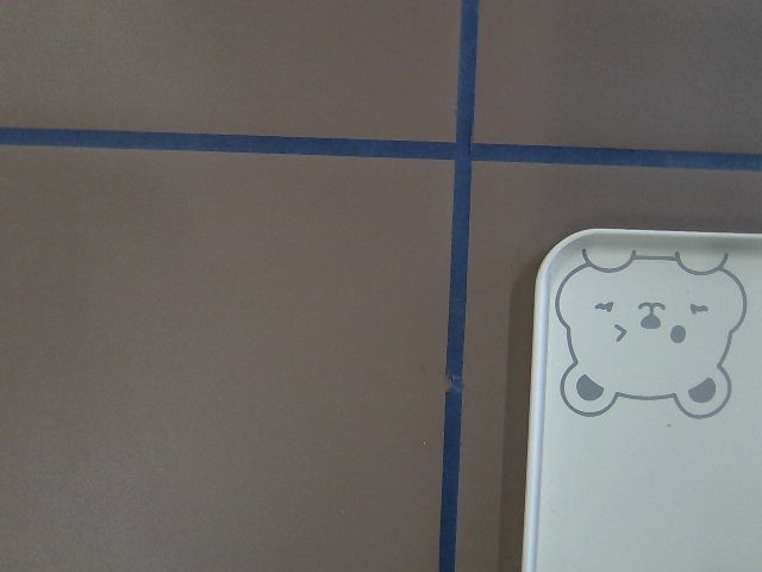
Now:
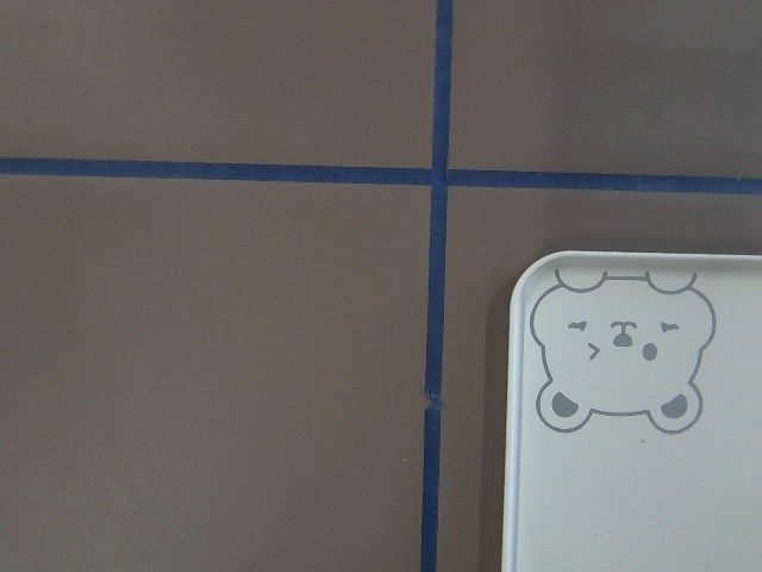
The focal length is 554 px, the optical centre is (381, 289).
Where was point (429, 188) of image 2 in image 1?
[452, 163]
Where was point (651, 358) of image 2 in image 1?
[680, 340]
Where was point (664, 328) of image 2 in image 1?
[694, 309]
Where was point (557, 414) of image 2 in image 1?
[582, 397]
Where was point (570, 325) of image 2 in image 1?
[597, 306]
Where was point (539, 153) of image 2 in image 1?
[567, 127]
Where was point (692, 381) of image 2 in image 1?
[721, 365]
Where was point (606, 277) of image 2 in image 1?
[635, 256]
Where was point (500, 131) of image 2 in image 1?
[527, 104]
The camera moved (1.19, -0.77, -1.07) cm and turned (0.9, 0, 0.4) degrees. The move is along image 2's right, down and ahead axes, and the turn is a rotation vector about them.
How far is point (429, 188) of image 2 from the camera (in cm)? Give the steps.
Same point in image 1: (452, 163)
Lens distortion: small
Without the rotation = (452, 163) rotated by (-0.9, 0, -0.4) degrees = (451, 172)
Disparity in x = 451 - 429 = 22 px
Pixels from centre = 451 - 381 = 70 px
Depth = (focal length · move right - pixels from centre · move ahead) / disparity = (554 · 1.19 - 70 · (-1.07)) / 22 = (659.26 - (-74.9)) / 22 = 734.16 / 22 = 33.4 cm
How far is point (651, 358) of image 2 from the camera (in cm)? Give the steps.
Same point in image 1: (680, 340)
Lens distortion: small
Without the rotation = (680, 340) rotated by (-0.9, 0, -0.4) degrees = (681, 347)
Disparity in x = 681 - 651 = 30 px
Pixels from centre = 681 - 381 = 300 px
Depth = (focal length · move right - pixels from centre · move ahead) / disparity = (554 · 1.19 - 300 · (-1.07)) / 30 = (659.26 - (-321)) / 30 = 980.26 / 30 = 32.7 cm
